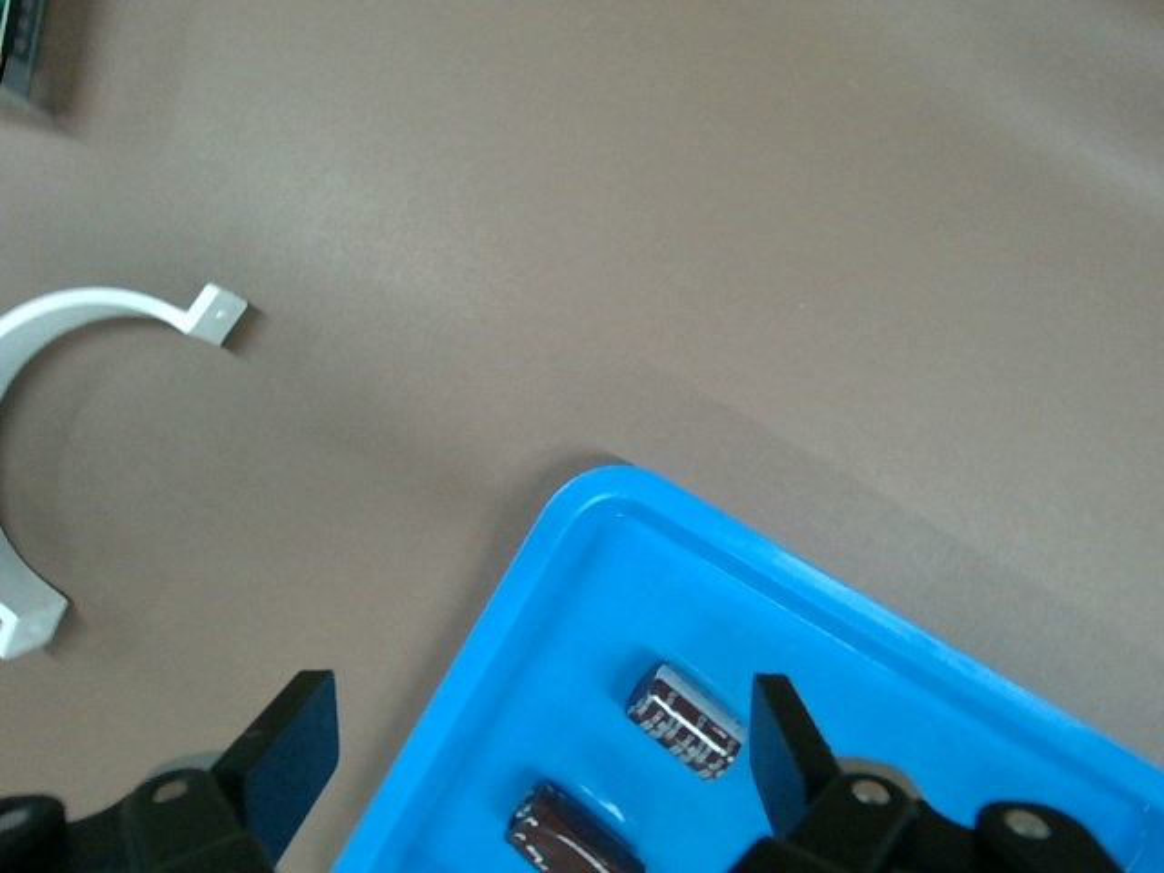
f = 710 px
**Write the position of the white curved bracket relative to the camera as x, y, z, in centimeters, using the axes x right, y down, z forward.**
(-26.4, 7.6, 33.2)

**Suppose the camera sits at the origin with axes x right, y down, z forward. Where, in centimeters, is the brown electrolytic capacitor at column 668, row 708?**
(3.4, 11.3, 30.0)

